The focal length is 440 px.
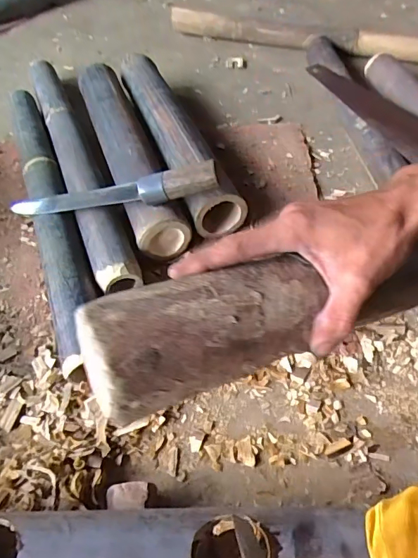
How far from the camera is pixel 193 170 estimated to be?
553 mm

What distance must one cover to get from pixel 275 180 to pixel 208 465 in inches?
18.00

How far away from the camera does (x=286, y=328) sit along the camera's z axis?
273 mm

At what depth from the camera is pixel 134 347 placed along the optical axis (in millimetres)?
237

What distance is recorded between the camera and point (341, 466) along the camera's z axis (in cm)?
46.8

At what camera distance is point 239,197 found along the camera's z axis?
1.994 ft

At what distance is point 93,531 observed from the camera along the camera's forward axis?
1.164ft

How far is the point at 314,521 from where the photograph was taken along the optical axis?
36.6 centimetres

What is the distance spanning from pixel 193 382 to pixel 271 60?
919 millimetres

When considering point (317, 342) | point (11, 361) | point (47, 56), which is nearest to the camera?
point (317, 342)

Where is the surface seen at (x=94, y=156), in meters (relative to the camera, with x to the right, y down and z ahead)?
(-0.186, -0.199, 0.715)

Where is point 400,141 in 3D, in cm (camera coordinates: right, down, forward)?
(29.3, -21.1, 67.6)

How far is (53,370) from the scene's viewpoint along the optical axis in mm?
526

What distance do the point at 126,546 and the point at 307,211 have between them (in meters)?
0.292

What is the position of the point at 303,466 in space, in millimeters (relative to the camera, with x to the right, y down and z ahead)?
(101, 200, 470)

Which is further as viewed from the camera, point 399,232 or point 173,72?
point 173,72

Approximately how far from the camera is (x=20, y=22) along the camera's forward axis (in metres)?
1.189

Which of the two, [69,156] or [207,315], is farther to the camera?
[69,156]

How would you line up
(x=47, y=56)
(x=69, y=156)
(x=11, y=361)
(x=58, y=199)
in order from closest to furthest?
1. (x=11, y=361)
2. (x=58, y=199)
3. (x=69, y=156)
4. (x=47, y=56)

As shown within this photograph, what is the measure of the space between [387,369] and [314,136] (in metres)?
0.454

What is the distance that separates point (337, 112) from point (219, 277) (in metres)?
0.646

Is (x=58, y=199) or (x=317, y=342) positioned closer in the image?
(x=317, y=342)

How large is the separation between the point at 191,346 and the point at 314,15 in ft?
3.796
